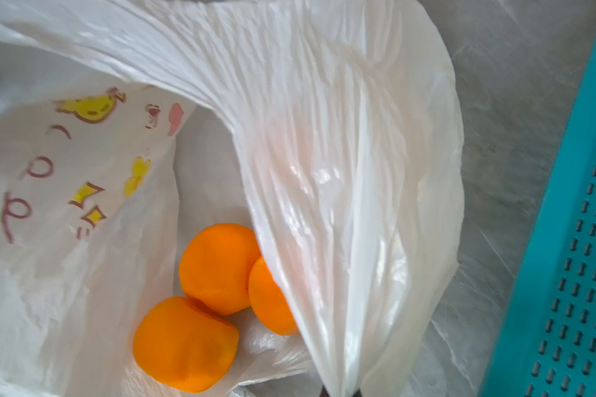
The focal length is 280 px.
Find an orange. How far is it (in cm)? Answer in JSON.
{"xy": [185, 341], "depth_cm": 20.9}
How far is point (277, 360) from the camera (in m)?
0.24
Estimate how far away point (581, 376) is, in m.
0.19
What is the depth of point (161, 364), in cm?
20.1
